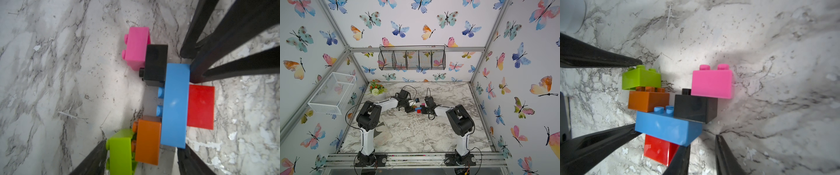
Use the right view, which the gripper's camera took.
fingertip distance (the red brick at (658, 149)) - 1.6 inches.
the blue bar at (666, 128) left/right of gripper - Left.
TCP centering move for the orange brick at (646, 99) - Left: 2.2 inches, up: 1.3 inches.
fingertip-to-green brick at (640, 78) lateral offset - Left: 2.6 inches.
